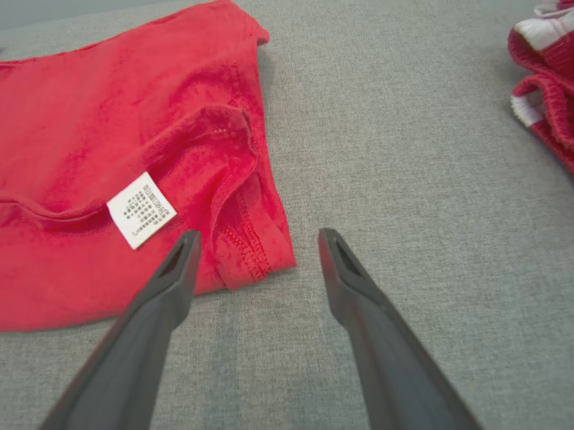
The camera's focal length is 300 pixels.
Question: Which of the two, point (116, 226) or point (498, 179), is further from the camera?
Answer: point (498, 179)

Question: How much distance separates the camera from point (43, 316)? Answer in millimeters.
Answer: roughly 129 millimetres

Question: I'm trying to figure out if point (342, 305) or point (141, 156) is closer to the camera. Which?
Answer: point (342, 305)

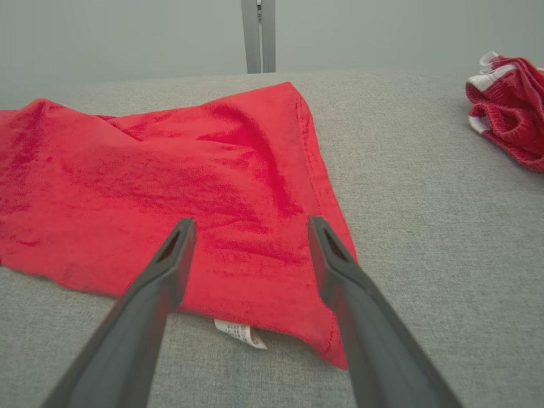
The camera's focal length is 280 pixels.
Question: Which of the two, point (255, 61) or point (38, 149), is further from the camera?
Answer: point (255, 61)

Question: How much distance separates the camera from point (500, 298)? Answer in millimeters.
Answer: roughly 182 millimetres

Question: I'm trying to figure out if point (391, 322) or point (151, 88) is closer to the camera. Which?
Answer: point (391, 322)

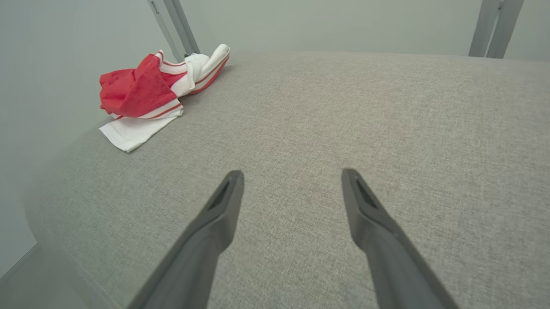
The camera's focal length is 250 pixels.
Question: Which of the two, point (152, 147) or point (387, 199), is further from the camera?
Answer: point (152, 147)

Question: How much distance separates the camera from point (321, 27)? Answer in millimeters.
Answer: roughly 719 millimetres

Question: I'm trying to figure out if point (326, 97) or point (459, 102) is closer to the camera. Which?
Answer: point (459, 102)

